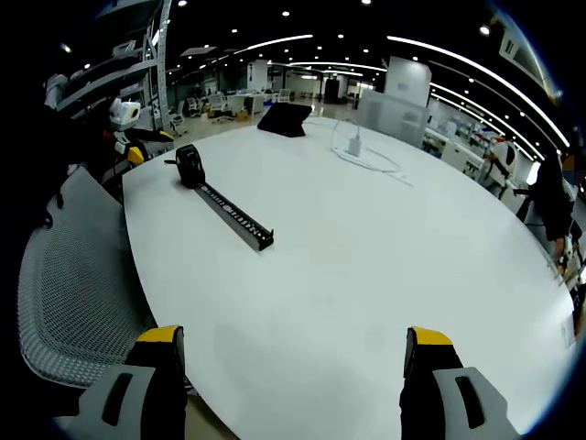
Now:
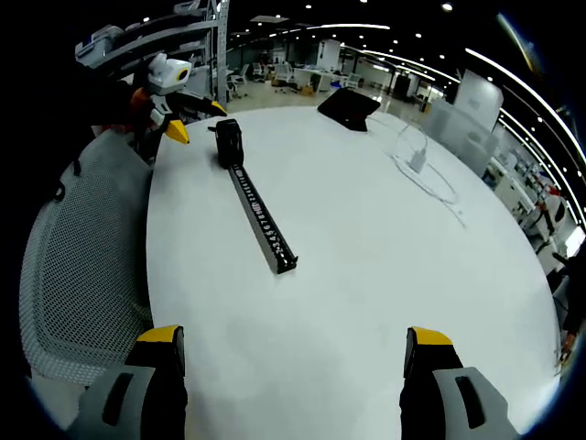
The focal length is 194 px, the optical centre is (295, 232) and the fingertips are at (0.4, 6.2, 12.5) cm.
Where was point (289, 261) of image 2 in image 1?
[267, 237]
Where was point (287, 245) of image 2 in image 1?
[261, 226]
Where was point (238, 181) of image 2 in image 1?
[206, 194]
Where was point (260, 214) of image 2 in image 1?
[232, 211]
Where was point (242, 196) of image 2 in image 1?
[211, 204]
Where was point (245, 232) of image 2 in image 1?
[221, 229]
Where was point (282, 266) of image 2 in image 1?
[262, 242]
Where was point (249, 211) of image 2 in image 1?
[221, 212]
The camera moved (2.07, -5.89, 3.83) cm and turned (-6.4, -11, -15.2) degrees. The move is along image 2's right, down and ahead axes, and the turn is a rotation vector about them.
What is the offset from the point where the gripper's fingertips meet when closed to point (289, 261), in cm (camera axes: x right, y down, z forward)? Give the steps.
Match in image 1: (267, 237)
Lens distortion: small
With the camera's turn undone = (267, 237) rotated by (6.4, 11, 15.2) degrees = (307, 213)
Disparity in y = 213 - 261 = -48 px
Pixels from centre = 213 - 232 = -19 px
Depth = (focal length * move down - pixels from centre * move ahead) / disparity = (194 * (-5.89) - (-19) * 3.83) / (-48) = (-1142.66 - (-72.77)) / (-48) = -1069.89 / (-48) = 22.3 cm
Right of the camera = (x - centre x) * depth / focal length = (289 - 295) * 22.3 / 194 = -0.7 cm
Down from the camera = (y - centre y) * depth / focal length = (261 - 232) * 22.3 / 194 = 3.3 cm
Offset = (right, down, depth) - fingertips = (-0.7, 3.3, 22.3) - (0.4, 6.2, 12.5) = (-1.1, -2.9, 9.8) cm
Is that point where the fingertips would close? no
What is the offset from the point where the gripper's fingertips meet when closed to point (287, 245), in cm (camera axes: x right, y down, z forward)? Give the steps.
Match in image 1: (261, 226)
Lens distortion: small
With the camera's turn undone = (261, 226) rotated by (6.4, 11, 15.2) degrees = (304, 201)
Disparity in y = 201 - 245 = -44 px
Pixels from centre = 201 - 232 = -31 px
Depth = (focal length * move down - pixels from centre * move ahead) / disparity = (194 * (-5.89) - (-31) * 3.83) / (-44) = (-1142.66 - (-118.73)) / (-44) = -1023.93 / (-44) = 23.3 cm
Right of the camera = (x - centre x) * depth / focal length = (287 - 295) * 23.3 / 194 = -1.0 cm
Down from the camera = (y - centre y) * depth / focal length = (245 - 232) * 23.3 / 194 = 1.6 cm
Offset = (right, down, depth) - fingertips = (-1.0, 1.6, 23.3) - (0.4, 6.2, 12.5) = (-1.4, -4.6, 10.8) cm
Is that point where the fingertips would close? no
